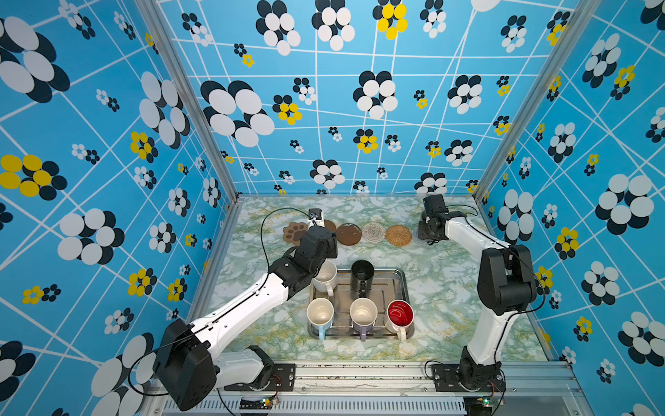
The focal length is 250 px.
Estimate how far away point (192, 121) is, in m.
0.93
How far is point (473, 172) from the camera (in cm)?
115.8
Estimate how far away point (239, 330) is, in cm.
47.2
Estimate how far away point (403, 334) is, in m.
0.78
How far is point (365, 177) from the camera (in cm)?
121.0
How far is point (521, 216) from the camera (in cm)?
98.1
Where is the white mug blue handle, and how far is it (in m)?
(320, 312), 0.861 m
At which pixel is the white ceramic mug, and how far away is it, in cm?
(327, 276), 95.0 cm
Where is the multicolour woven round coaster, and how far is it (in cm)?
(372, 232), 108.5 cm
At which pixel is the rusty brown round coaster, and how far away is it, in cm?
(348, 233), 108.9 cm
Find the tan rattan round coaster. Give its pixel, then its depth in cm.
(398, 235), 108.0 cm
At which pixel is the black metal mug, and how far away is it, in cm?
(362, 271), 91.8 cm
